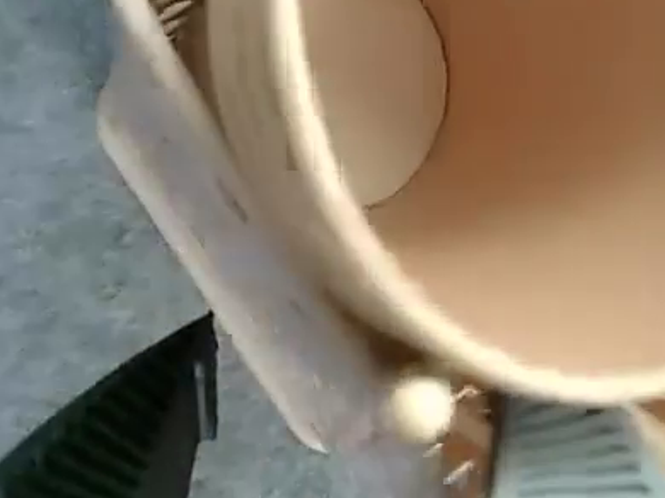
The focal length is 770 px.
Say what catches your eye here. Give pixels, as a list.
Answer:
- basket [227,227]

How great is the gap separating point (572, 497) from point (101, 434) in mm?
58

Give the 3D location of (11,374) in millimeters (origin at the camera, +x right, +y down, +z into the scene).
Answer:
(-95, 37, 221)

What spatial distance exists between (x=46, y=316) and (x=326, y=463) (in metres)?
0.10

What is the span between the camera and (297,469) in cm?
24.9

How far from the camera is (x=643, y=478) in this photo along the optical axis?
9.4 cm

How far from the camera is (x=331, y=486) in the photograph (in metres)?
0.25

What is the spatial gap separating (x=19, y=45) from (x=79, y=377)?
0.10m

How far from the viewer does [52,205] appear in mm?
222

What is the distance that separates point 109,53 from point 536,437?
0.18m

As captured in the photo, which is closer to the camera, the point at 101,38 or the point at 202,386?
the point at 202,386

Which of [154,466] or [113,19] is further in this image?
[113,19]

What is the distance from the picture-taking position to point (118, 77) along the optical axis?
0.23 m

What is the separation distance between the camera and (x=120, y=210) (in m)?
0.23

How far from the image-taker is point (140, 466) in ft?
0.32

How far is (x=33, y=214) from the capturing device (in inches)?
8.70

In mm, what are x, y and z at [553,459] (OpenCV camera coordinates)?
(26, 25, 97)
